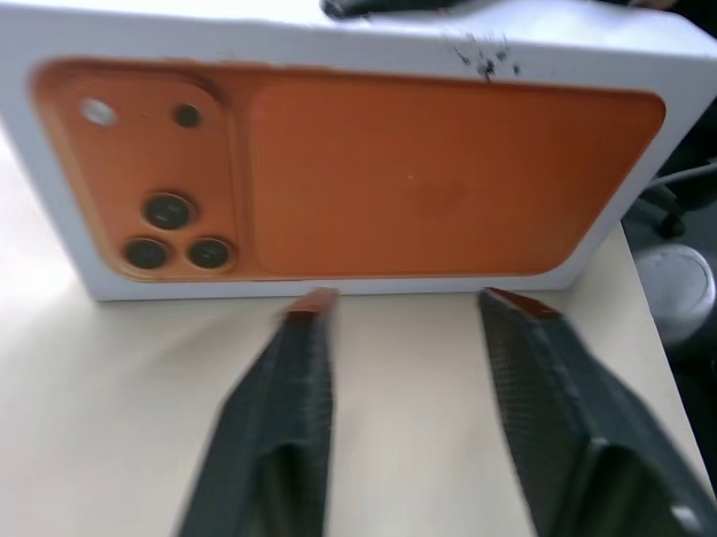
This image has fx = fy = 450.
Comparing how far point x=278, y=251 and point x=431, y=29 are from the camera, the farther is point x=278, y=251.
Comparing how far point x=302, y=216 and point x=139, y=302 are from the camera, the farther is point x=139, y=302.
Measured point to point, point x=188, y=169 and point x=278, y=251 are 0.040 m apart.
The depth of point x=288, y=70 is 0.104 m.
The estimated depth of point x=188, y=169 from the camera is 0.122 m.
